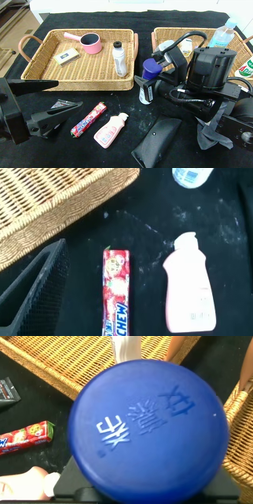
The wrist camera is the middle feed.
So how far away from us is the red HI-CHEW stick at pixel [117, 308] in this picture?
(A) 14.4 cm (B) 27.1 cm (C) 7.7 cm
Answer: B
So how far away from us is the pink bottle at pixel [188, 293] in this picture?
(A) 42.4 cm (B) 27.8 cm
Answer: B
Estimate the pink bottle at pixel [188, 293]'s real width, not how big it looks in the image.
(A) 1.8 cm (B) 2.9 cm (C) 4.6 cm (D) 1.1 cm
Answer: C
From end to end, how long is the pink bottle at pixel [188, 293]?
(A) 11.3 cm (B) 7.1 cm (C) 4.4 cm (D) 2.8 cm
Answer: A
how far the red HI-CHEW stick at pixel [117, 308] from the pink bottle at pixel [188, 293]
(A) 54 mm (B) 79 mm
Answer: B
